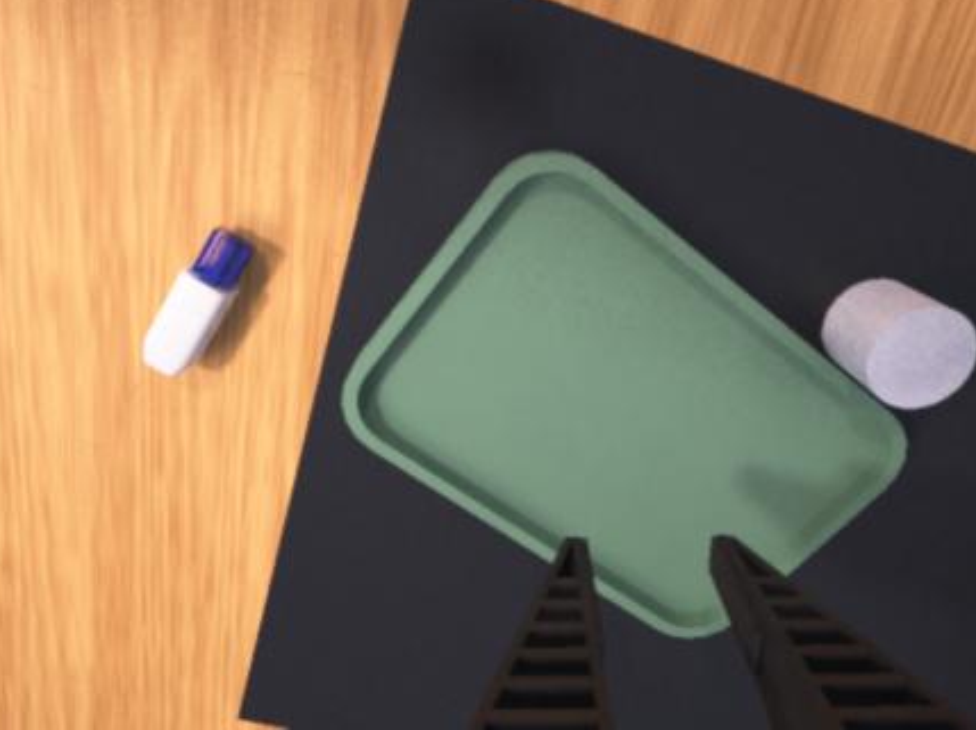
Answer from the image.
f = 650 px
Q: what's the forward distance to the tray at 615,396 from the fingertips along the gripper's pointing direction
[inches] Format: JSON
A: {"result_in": 2.9}
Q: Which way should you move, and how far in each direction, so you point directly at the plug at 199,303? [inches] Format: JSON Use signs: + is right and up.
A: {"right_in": -4.8, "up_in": 1.6}
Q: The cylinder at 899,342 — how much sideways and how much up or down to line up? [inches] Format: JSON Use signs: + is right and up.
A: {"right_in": 3.1, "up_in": 1.2}
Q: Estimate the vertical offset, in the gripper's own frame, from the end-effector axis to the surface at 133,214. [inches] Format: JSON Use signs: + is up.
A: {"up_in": 2.5}
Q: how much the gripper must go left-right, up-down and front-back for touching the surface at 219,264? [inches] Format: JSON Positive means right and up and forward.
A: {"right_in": -4.5, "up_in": 2.0, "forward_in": 2.4}
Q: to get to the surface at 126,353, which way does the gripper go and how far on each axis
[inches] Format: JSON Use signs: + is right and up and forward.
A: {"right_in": -6.1, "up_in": 0.8, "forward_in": 2.8}
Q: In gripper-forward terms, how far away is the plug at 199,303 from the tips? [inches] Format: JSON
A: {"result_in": 2.3}
